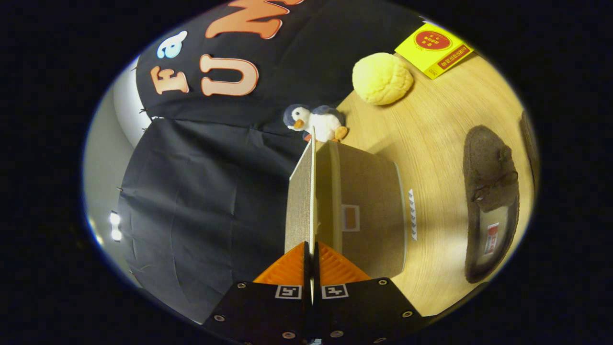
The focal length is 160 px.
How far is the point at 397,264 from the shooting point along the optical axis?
20.5 centimetres

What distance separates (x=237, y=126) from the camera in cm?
88.0

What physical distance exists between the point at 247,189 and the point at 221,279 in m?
0.631

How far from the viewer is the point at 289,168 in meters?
0.969

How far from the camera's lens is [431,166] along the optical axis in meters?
0.222

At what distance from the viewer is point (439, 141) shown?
208 millimetres

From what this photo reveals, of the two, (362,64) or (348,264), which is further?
(362,64)

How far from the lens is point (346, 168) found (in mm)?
218

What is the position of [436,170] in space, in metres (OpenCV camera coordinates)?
(0.219, -0.017, 0.211)

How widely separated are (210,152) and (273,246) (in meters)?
0.734

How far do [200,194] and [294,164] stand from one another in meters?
0.609

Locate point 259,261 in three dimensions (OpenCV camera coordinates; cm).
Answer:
(-27.8, 51.2, 70.6)

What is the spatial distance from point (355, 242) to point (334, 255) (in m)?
0.077

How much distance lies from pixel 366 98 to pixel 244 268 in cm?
97.1

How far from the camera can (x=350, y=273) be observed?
0.086m

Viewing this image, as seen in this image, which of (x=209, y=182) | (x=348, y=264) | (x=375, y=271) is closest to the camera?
(x=348, y=264)

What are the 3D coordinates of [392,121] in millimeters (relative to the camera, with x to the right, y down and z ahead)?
(197, -158, 323)

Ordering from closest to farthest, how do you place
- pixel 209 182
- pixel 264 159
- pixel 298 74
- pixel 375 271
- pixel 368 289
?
pixel 368 289 → pixel 375 271 → pixel 298 74 → pixel 209 182 → pixel 264 159

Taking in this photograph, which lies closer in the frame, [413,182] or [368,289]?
[368,289]

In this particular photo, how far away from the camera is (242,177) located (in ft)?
2.757

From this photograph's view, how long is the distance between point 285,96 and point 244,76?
238 millimetres

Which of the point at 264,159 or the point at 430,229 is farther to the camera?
the point at 264,159

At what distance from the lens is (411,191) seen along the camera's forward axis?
0.255 meters
